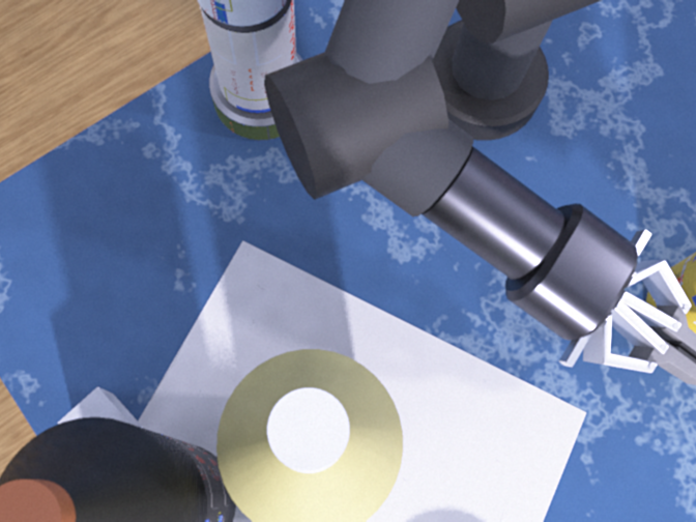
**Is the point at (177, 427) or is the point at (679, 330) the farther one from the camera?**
The point at (177, 427).

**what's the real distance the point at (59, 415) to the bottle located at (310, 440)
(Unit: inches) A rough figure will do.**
15 inches.

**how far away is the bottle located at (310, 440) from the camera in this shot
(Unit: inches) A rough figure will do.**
11 inches.

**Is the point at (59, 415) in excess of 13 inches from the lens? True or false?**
True.

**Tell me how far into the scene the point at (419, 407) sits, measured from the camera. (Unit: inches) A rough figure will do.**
23 inches.

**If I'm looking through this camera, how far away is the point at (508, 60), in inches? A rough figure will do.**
22 inches.

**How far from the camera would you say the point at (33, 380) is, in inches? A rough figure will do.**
23 inches.

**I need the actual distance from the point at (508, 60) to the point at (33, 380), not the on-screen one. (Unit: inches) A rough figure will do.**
18 inches.

